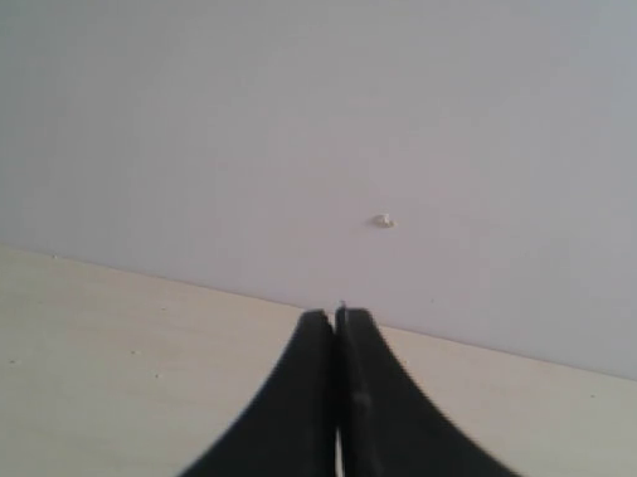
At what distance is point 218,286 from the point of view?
2.249 feet

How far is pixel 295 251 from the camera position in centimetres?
66.5

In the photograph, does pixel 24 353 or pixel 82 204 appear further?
pixel 82 204

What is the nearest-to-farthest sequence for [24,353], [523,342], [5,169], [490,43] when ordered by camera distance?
[24,353] → [490,43] → [5,169] → [523,342]

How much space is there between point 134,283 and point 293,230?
177 millimetres

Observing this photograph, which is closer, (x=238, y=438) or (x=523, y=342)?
(x=238, y=438)

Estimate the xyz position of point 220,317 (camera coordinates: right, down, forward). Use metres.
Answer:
(-0.099, 0.080, 0.640)

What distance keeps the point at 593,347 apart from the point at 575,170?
21.6cm

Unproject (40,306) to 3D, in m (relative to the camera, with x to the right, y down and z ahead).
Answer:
(-0.253, 0.061, 0.579)

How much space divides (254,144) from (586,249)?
0.36m

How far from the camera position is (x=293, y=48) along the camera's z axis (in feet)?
1.89

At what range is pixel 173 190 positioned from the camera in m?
0.64

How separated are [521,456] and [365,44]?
1.277 ft

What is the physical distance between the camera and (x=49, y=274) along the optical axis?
0.63 m

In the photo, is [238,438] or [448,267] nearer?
[238,438]

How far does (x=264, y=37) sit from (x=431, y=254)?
0.28m

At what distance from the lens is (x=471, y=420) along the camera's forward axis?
0.58 meters

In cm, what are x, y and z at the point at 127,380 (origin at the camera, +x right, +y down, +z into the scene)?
(-15.1, 11.2, 50.8)

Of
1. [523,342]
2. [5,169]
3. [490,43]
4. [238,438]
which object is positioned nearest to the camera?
[238,438]

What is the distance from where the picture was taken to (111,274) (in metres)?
0.67

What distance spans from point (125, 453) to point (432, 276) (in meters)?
0.36

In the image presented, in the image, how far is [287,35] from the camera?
570 millimetres

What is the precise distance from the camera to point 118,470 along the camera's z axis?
41.8cm
